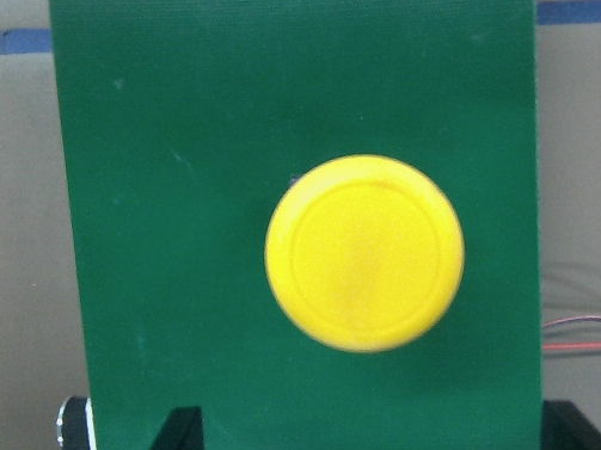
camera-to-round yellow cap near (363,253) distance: 14.2 cm.
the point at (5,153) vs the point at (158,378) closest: The point at (158,378).
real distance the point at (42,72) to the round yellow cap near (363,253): 18.1 cm.
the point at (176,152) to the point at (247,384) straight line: 7.9 cm.
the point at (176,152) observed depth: 17.4 cm.
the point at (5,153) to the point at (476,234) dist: 20.4 cm.
